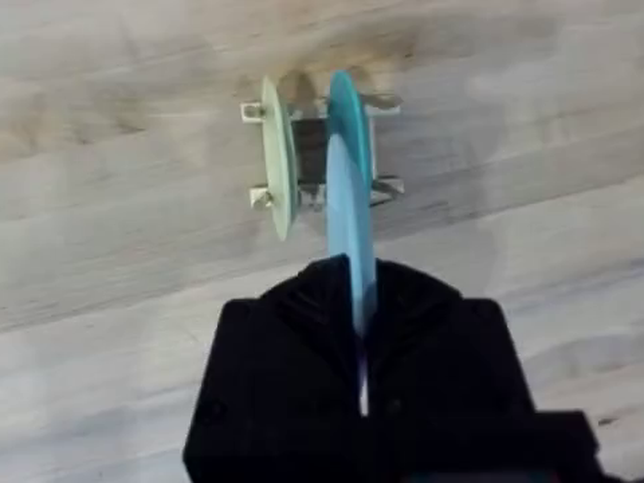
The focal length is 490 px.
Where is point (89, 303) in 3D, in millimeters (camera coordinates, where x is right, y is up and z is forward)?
(-198, -53, 435)

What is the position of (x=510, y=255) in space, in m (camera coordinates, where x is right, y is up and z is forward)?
(0.171, -0.013, 0.434)

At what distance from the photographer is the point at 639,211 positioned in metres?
0.427

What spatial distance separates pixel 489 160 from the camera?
16.34 inches

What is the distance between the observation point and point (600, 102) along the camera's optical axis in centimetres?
40.6

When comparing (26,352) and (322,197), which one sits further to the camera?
(26,352)

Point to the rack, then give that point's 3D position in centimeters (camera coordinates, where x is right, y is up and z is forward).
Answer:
(313,152), at (-0.7, 7.4, 40.9)

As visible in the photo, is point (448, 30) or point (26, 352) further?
point (26, 352)

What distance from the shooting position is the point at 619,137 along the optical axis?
41.3cm

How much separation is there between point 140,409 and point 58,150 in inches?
9.25

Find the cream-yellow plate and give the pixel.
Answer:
(273, 156)

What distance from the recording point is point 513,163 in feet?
1.364

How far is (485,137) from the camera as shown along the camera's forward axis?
411 mm

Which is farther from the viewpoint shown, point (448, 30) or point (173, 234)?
point (173, 234)

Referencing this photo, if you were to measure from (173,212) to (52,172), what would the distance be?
98mm

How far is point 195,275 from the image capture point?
0.432 meters

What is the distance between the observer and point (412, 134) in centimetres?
40.9

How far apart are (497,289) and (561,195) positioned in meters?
0.102
